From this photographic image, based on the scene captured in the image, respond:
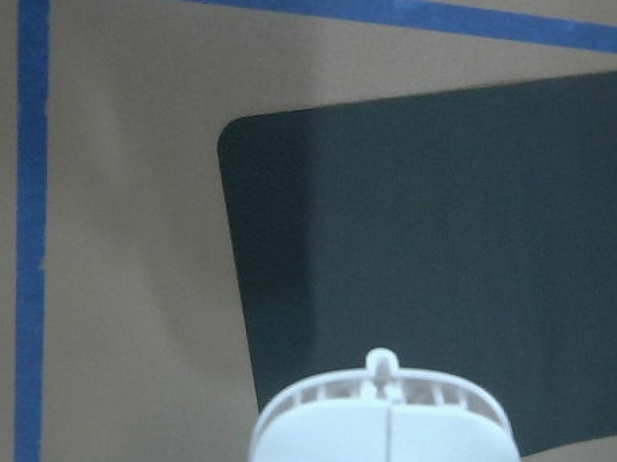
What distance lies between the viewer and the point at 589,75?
9.38 inches

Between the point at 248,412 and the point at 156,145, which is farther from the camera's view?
the point at 248,412

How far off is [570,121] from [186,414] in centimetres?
19.3

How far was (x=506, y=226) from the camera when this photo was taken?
0.25 m

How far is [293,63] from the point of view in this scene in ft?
0.74

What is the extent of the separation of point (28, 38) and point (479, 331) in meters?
0.20

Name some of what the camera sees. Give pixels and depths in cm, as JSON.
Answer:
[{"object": "mat", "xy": [491, 249], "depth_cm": 25.3}, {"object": "mouse", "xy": [383, 457], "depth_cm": 13.1}]

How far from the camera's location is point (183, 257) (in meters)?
0.24

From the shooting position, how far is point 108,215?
231mm

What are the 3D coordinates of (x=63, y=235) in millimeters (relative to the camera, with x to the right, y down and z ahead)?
(-89, 2, 231)

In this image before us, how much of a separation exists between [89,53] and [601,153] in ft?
0.65

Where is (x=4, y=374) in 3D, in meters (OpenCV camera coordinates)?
(-0.115, 0.054, 0.242)

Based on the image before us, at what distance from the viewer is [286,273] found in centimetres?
24.5

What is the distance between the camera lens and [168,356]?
24.8cm

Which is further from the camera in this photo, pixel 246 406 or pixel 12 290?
pixel 246 406

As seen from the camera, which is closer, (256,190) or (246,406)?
(256,190)

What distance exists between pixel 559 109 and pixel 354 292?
0.11 m

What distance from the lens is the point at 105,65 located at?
0.711ft
